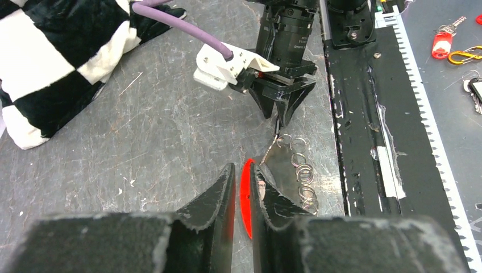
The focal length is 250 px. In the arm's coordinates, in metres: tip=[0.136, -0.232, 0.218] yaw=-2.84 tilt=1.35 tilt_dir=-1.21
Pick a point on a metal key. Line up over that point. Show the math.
Metal key: pixel (449, 28)
Where the gripper would land: (286, 217)
Offset right in the image ≈ 0.280 m
Offset up in the image ≈ 0.270 m
Image right, in the arm's axes = (cos(yaw), sin(yaw)) = (cos(-2.84), sin(-2.84)) = (-0.955, -0.297)
Image up, in the arm's axes = (-sin(yaw), cos(yaw)) = (0.297, -0.955)
Move = offset right * image right + offset up * image up = 0.280 * (-0.955, -0.297) + 0.270 * (0.297, -0.955) = (-0.187, -0.341) m
Target = tip + move = (0.136, -0.232) + (-0.187, -0.341) = (-0.051, -0.573) m
Length of the move = sqrt((-0.187)^2 + (-0.341)^2) = 0.389 m
Already lined up (within 0.02 m)? 0.389 >= 0.02, so no
